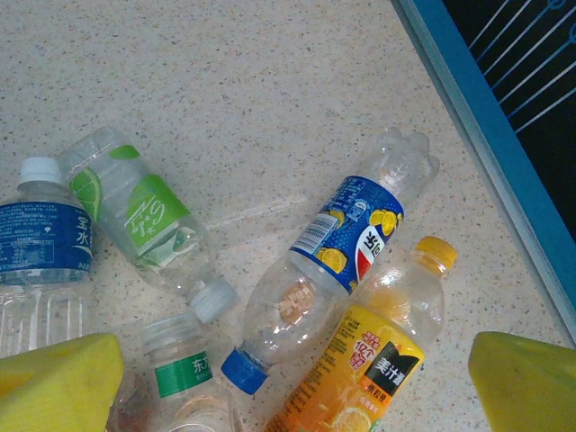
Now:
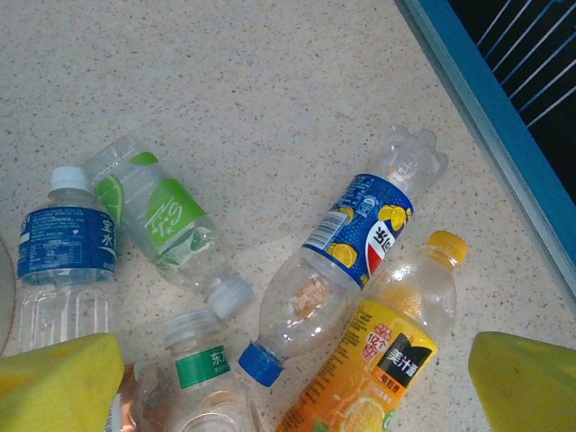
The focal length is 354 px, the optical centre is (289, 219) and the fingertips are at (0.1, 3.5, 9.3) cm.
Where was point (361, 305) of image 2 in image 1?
[349, 311]
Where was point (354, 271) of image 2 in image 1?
[343, 276]
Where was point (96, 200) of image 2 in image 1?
[71, 194]
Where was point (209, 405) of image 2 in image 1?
[189, 411]
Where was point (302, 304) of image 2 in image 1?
[289, 310]
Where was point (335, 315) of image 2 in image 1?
[322, 320]
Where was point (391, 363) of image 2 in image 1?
[378, 372]
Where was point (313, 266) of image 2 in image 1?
[300, 270]
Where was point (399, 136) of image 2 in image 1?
[391, 138]
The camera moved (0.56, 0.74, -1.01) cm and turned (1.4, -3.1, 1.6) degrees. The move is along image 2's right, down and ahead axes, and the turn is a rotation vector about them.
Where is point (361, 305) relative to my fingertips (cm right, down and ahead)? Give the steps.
Same point in image 1: (349, 311)
Lens distortion: small
Corrected for the turn = (349, 311) rotated by (-1.4, 3.1, -1.6) degrees = (372, 319)
Parallax in y = 319 - 305 = 14 px
Pixels from centre = 319 - 219 = 100 px
Depth = (focal length × move down - pixels from centre × move ahead) / parallax = (354 × 0.74 - 100 × (-1.01)) / 14 = (261.96 - (-101)) / 14 = 362.96 / 14 = 25.9 cm
Right of the camera = (x - centre x) × depth / focal length = (361 - 289) × 25.9 / 354 = 5.3 cm
Down from the camera = (y - centre y) × depth / focal length = (305 - 219) × 25.9 / 354 = 6.3 cm
Offset = (right, down, depth) - fingertips = (5.3, 6.3, 25.9) - (0.1, 3.5, 9.3) = (5.2, 2.8, 16.6) cm
Between the fingers? no
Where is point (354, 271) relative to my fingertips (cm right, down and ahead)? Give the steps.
Same point in image 1: (343, 276)
Lens distortion: small
Corrected for the turn = (343, 276) rotated by (-1.4, 3.1, -1.6) degrees = (365, 284)
Parallax in y = 284 - 271 = 13 px
Pixels from centre = 284 - 219 = 65 px
Depth = (focal length × move down - pixels from centre × move ahead) / parallax = (354 × 0.74 - 65 × (-1.01)) / 13 = (261.96 - (-65.65)) / 13 = 327.61 / 13 = 25.2 cm
Right of the camera = (x - centre x) × depth / focal length = (354 - 289) × 25.2 / 354 = 4.6 cm
Down from the camera = (y - centre y) × depth / focal length = (271 - 219) × 25.2 / 354 = 3.7 cm
Offset = (right, down, depth) - fingertips = (4.6, 3.7, 25.2) - (0.1, 3.5, 9.3) = (4.5, 0.2, 15.9) cm
Between the fingers? no
